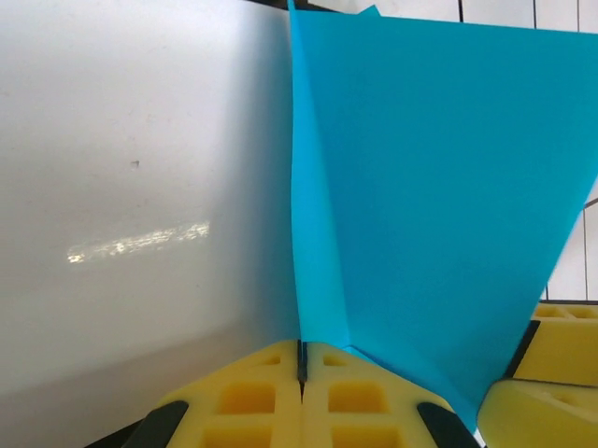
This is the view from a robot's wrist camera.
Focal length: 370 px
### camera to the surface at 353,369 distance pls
7.5 cm

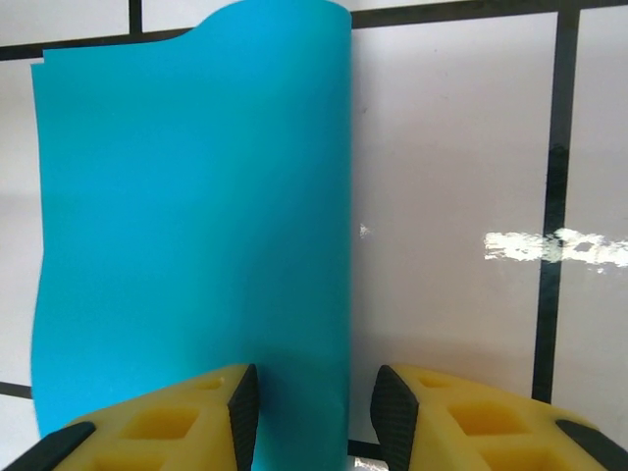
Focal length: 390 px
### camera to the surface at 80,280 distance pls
10.6 cm

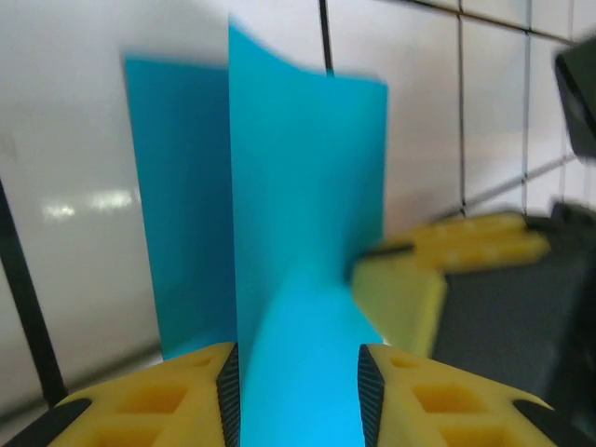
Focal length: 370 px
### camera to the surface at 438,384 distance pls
7.0 cm

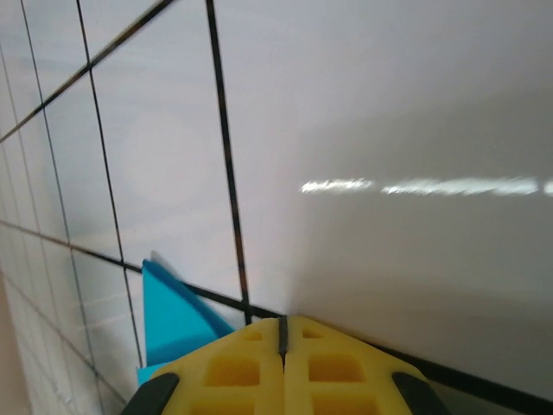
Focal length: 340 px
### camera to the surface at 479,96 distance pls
5.5 cm

